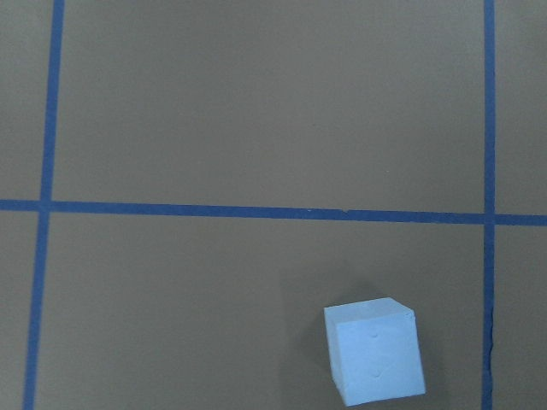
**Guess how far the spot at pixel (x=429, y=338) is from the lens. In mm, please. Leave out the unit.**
359

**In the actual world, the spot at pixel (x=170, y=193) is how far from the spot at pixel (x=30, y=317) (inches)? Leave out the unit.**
6

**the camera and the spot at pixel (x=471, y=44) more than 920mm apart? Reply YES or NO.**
NO

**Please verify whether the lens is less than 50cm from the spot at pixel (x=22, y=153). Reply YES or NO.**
YES

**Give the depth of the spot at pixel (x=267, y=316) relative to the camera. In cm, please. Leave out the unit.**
36

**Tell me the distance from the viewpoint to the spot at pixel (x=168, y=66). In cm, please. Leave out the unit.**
36

